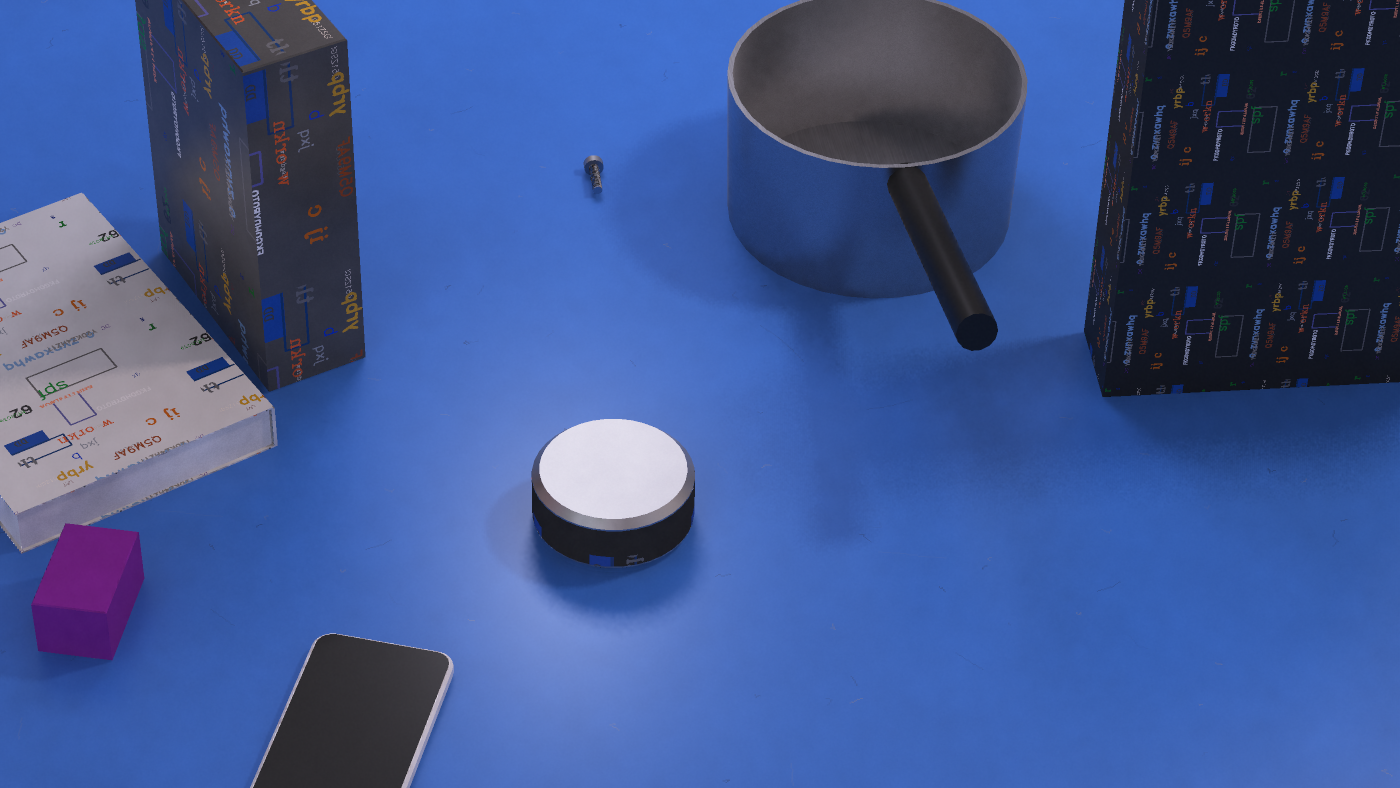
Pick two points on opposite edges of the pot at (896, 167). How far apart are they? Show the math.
Real span ~ 16.3 cm
Opposite edges: (727, 147), (1014, 182)
Span in pixels = sqrt((1014 - 727)**2 + (182 - 147)**2) = 289 px
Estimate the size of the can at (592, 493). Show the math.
Real span ~ 8.4 cm
Opposite edges: (532, 493), (694, 493)
Span in pixels = 694 - 532 = 162 px
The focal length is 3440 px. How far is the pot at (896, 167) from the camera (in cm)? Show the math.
Depth = focal length * real span / span in pixels = 3440 * 16.3 / 289 = 194.0 cm
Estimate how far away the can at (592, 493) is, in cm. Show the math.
Depth = focal length * real span / span in pixels = 3440 * 8.4 / 162 = 178.4 cm
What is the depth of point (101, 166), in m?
2.026
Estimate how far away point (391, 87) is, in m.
2.090
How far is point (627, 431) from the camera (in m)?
1.807
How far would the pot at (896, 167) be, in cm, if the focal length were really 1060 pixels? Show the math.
Depth = focal length * real span / span in pixels = 1060 * 16.3 / 289 = 59.8 cm
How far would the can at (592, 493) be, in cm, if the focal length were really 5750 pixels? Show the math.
Depth = focal length * real span / span in pixels = 5750 * 8.4 / 162 = 298.1 cm
